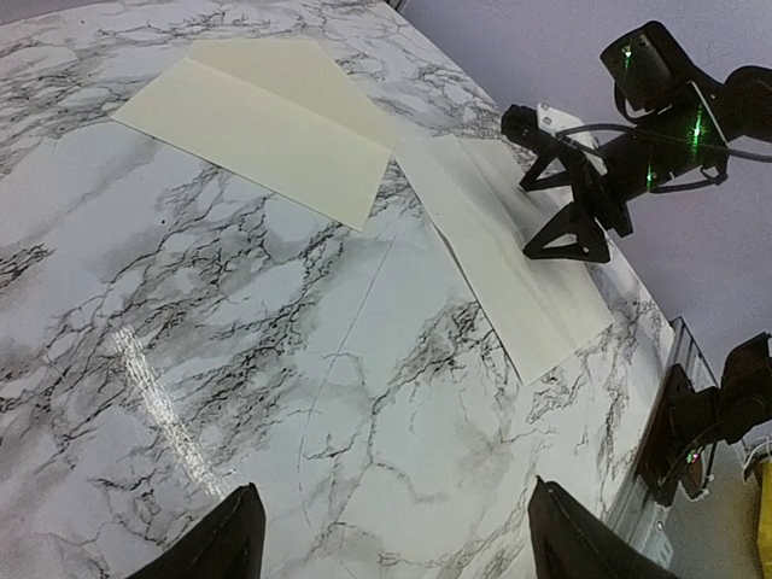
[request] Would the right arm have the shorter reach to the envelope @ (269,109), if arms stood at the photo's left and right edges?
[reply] no
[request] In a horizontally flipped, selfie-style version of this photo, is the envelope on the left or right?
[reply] right
